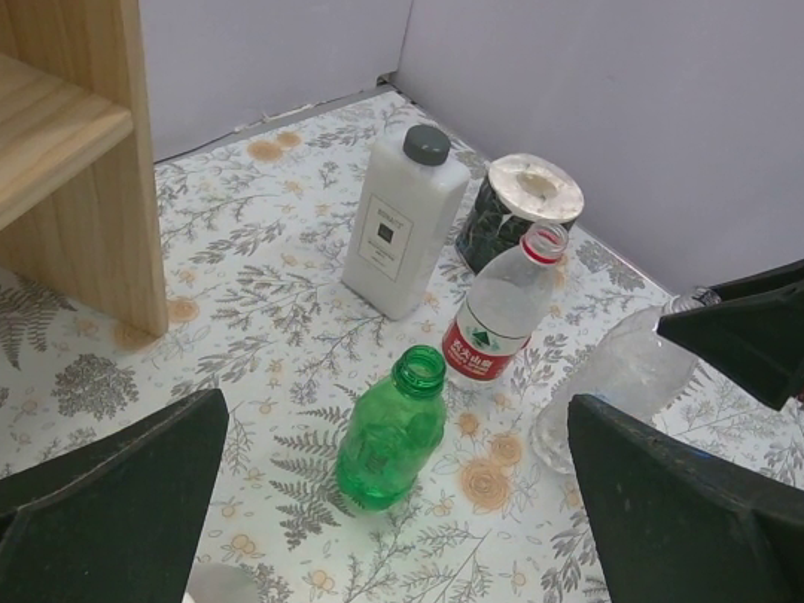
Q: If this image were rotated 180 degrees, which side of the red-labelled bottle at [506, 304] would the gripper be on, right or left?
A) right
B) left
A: A
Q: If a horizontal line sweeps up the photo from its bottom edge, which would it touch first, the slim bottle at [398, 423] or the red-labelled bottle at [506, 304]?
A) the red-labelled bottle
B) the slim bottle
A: B
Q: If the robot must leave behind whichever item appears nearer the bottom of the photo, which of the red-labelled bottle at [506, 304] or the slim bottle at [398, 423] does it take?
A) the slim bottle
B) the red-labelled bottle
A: B
